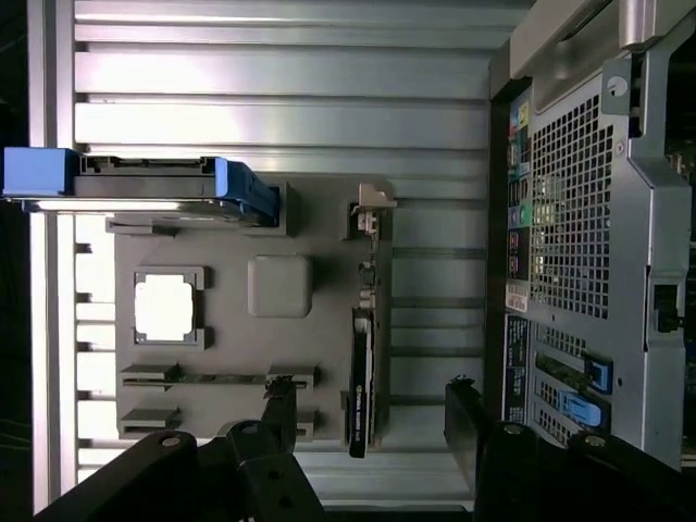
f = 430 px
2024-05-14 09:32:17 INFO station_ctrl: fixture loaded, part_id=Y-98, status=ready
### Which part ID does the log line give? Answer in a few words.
Y-98

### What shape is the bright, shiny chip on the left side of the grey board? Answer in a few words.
Roughly square

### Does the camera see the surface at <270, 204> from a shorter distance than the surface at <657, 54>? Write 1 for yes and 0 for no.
0

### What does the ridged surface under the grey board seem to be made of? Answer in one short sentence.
It seems to be made of metal, probably aluminium.

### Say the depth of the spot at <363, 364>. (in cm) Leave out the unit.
26.4

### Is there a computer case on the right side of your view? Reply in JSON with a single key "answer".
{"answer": "yes"}

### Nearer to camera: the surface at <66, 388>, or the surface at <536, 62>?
surface at <536, 62>

